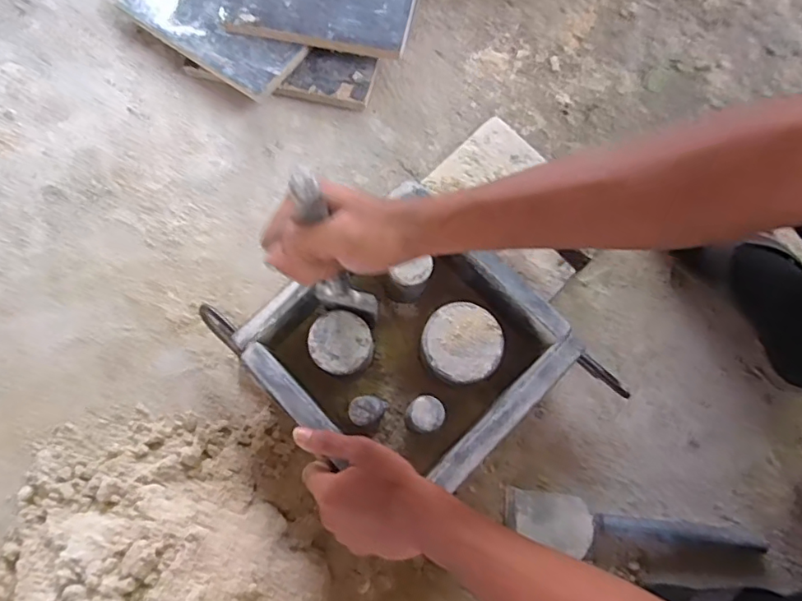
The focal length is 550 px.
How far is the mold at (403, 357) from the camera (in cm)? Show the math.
Edge pixels: (200, 306), (626, 397)
True size ≈ 44.5 cm
Apparent size = √((626 − 200)² + (397 − 306)²) = 436 px
Distance from the camera = focal length × true size ÷ apparent size = 550 × 44.5 ÷ 436 = 56.1 cm
